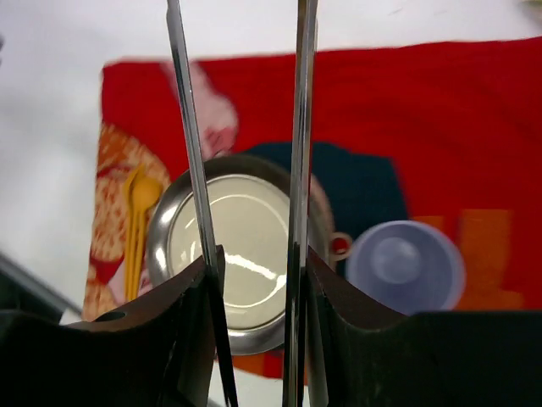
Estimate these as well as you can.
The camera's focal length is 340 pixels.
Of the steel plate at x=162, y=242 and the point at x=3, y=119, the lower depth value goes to the steel plate at x=162, y=242.
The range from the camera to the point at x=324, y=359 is 7.1 centimetres.
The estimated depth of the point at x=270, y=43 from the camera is 39.7 centimetres.
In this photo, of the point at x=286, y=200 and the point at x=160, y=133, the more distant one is the point at x=160, y=133.
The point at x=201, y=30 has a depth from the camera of 42.7 centimetres.
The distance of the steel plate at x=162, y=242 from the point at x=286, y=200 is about 16.4 centimetres.
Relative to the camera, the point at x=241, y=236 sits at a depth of 39.0 centimetres.
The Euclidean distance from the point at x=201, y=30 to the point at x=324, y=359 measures 45.2 centimetres.
